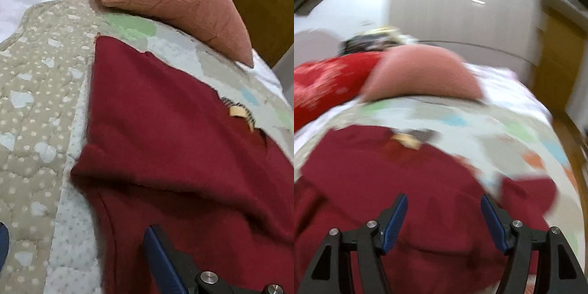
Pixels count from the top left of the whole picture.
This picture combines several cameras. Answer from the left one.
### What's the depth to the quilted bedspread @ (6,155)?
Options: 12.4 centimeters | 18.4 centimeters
12.4 centimeters

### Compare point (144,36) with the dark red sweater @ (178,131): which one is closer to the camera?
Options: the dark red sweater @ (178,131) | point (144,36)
the dark red sweater @ (178,131)

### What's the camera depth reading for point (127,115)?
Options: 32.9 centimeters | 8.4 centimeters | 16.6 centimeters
16.6 centimeters

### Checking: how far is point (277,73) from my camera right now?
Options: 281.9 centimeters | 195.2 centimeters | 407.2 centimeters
281.9 centimeters

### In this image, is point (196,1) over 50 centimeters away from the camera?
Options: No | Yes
No

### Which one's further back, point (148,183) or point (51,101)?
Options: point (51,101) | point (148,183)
point (51,101)

